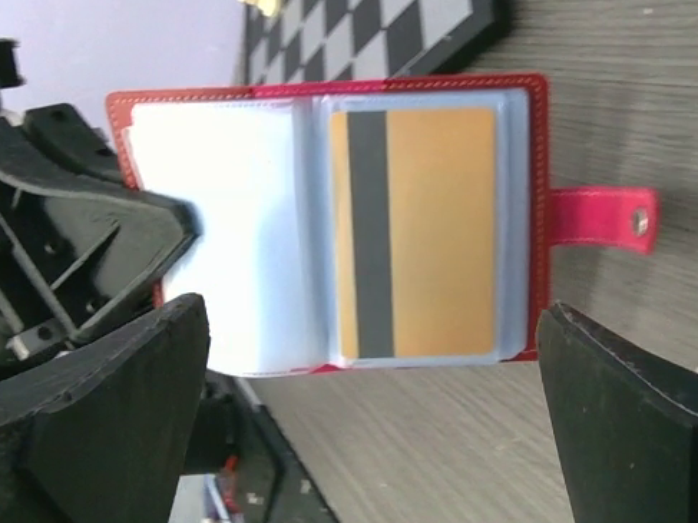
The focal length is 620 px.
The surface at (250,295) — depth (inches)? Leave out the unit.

8.4

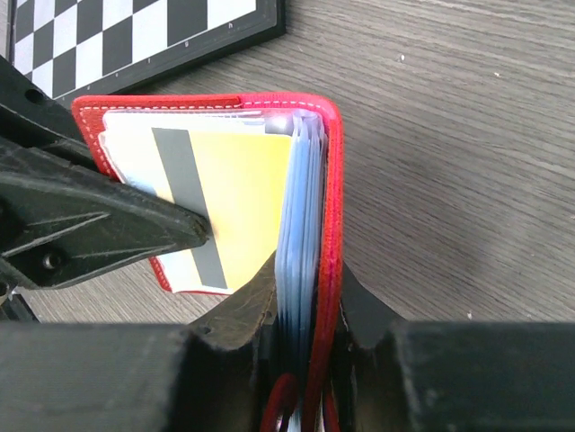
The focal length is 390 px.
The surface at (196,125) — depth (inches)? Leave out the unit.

5.0

